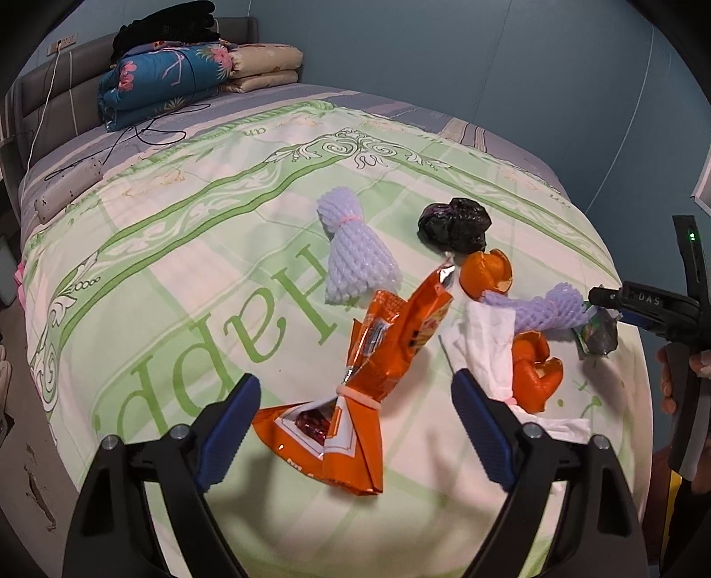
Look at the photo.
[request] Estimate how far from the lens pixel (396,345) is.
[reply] About 0.121 m
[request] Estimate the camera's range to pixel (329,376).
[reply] About 0.172 m
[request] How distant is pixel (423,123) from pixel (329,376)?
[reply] About 1.114 m
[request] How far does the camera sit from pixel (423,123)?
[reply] About 0.918 m
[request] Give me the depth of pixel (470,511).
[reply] About 0.118 m
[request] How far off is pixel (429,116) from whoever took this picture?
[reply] About 1.081 m
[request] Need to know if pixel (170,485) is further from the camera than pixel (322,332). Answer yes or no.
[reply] No
